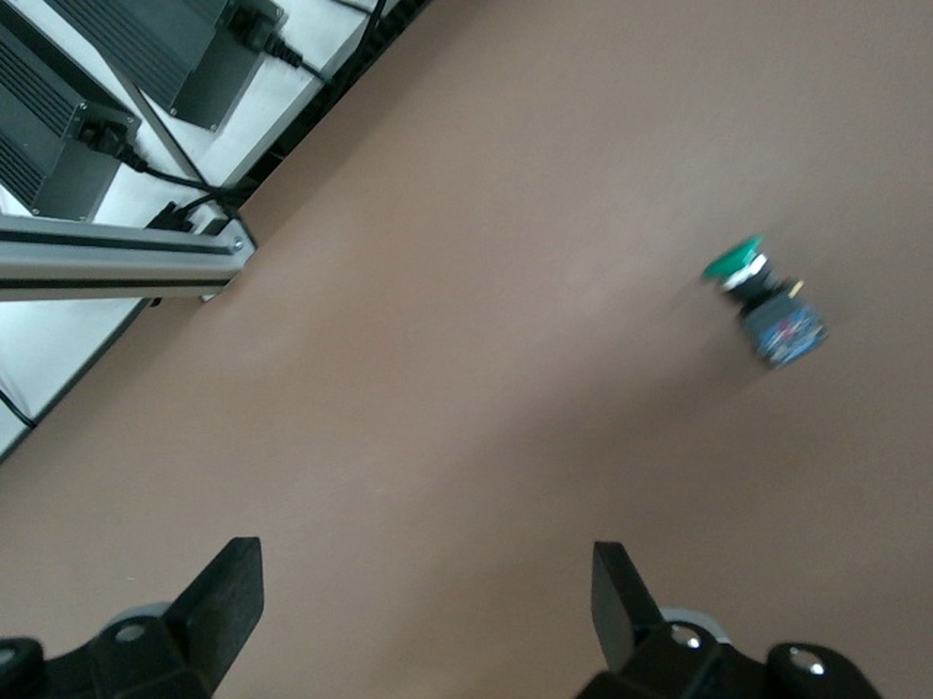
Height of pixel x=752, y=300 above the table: 2.4 centimetres
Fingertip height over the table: 27.5 centimetres
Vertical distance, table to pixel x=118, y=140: 3.1 centimetres
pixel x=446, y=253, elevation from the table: 0.0 centimetres
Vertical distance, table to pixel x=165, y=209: 1.9 centimetres
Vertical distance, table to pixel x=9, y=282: 20.2 centimetres
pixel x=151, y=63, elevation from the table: 5.9 centimetres
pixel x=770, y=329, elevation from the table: 2.8 centimetres
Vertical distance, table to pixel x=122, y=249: 12.8 centimetres
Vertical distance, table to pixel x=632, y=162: 0.0 centimetres
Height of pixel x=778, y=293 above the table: 2.4 centimetres
